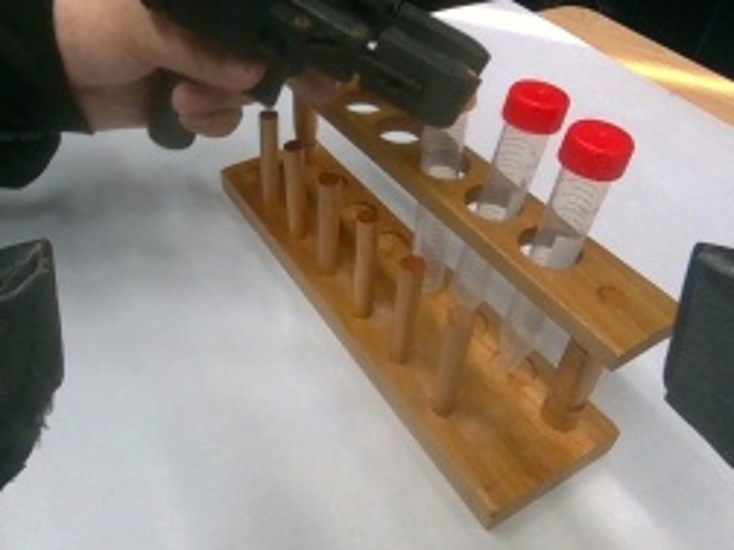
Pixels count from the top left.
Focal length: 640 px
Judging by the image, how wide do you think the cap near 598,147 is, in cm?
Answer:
1.9 cm
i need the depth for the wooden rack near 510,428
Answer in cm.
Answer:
25.3 cm
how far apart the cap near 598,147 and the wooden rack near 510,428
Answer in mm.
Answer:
120 mm
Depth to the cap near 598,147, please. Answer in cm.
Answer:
19.7 cm
